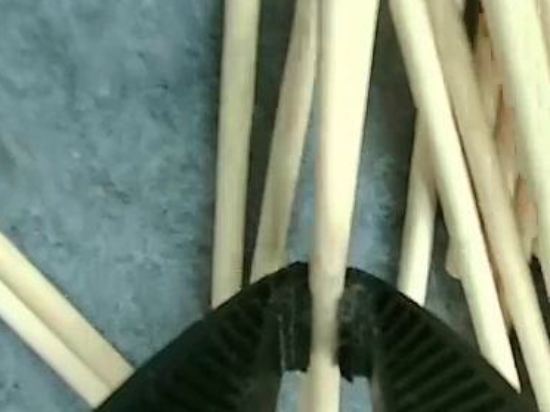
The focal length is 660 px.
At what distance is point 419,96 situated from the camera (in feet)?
0.374

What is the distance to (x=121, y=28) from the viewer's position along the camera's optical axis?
11.9cm

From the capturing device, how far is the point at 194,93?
0.122m

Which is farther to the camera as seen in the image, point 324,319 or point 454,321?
point 454,321

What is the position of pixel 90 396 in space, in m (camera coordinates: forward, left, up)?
(0.148, 0.037, -0.039)

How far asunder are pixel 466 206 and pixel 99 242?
71mm

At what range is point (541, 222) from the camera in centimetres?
12.0

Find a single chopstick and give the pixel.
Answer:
(339, 95)

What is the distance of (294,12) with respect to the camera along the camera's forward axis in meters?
0.114

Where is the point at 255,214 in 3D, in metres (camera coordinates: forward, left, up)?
(0.133, 0.004, -0.002)

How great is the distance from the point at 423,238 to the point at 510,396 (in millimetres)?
42

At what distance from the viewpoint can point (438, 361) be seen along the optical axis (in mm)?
99

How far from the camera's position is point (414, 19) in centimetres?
10.8

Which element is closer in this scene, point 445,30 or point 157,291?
point 445,30

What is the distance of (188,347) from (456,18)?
68 mm

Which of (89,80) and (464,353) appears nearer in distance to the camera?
(464,353)

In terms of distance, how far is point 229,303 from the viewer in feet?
0.366
